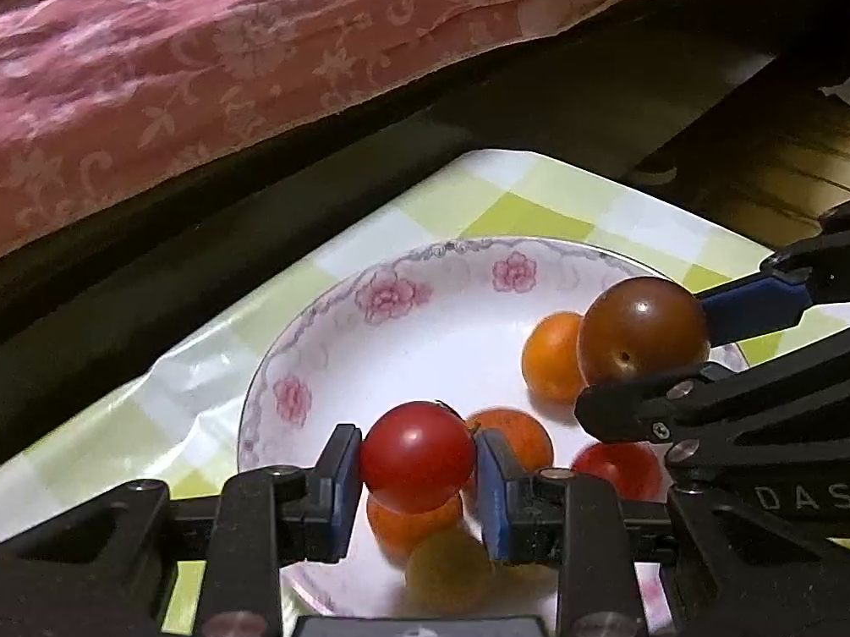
> To be placed on the green-and-white checked cloth at (167, 426), does the white floral plate at (439, 323) have to go down or up in the frame?
down
> The small red tomato at (415, 457) stays where it is. Does the green-and-white checked cloth at (167, 426) need to be moved left or right to reach it?
right
> From this view, does the small red tomato at (415, 457) appear narrower than 1 cm?
no
> For the white floral plate at (439, 323), the stationary target, which direction must the green-and-white checked cloth at (167, 426) be moved horizontally in the image?
right
> The white floral plate at (439, 323) stays where it is. Does the small red tomato at (415, 457) need to move up or down in the image to get there?
up
